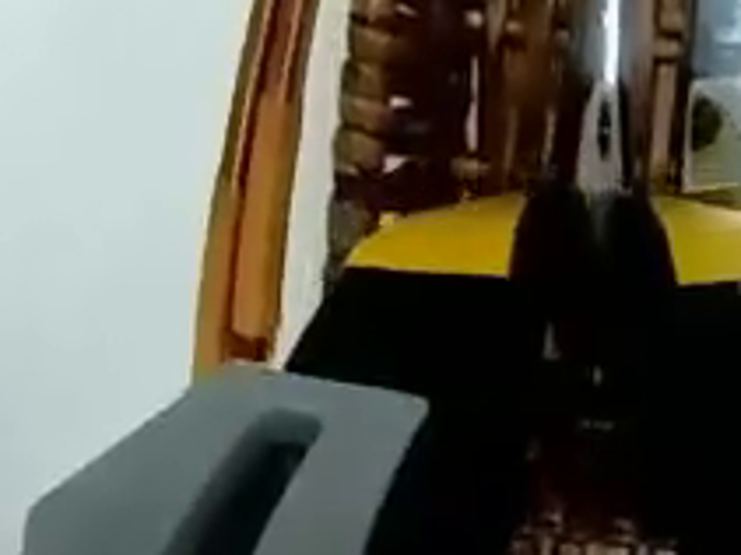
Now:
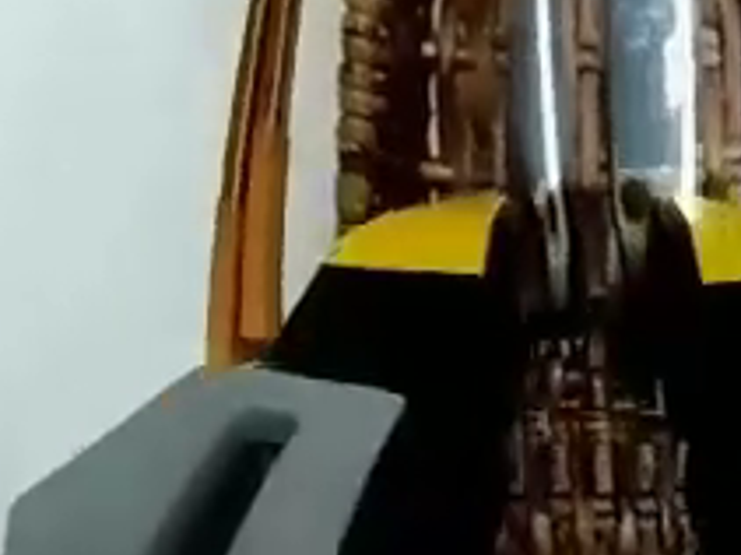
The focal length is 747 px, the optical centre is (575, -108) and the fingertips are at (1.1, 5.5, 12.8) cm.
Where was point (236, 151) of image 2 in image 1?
[240, 127]
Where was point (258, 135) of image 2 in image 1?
[264, 112]
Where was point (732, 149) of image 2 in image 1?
out of view
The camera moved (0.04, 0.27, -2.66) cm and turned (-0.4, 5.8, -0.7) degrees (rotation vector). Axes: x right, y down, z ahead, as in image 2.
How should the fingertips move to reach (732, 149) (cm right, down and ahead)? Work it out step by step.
Same point in image 1: out of view, so can't triangulate
Estimated depth ≈ 14.3 cm
Right of the camera ≈ 3.2 cm
Down from the camera ≈ 5.2 cm
Offset = (right, down, depth) - fingertips = (3.2, 5.2, 14.3) - (1.1, 5.5, 12.8) = (2.1, -0.3, 1.5) cm
Between the fingers? no
